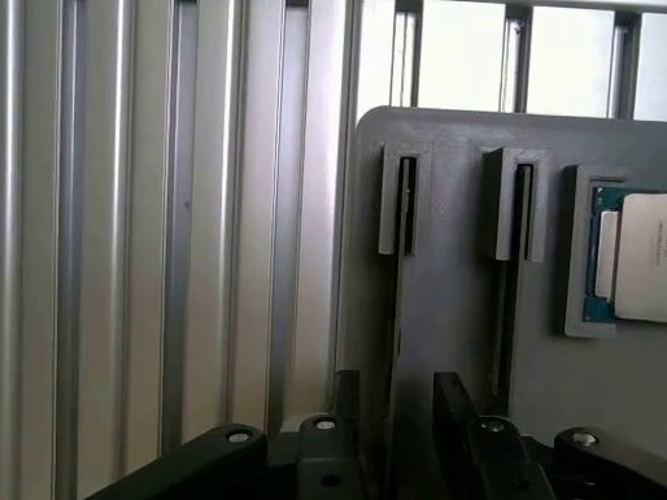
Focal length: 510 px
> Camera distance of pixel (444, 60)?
18.3 cm
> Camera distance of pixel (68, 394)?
20.0 cm
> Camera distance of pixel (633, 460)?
9.1 cm
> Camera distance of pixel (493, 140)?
17.7 cm
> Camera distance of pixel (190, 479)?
8.8 cm
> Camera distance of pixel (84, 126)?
19.3 cm
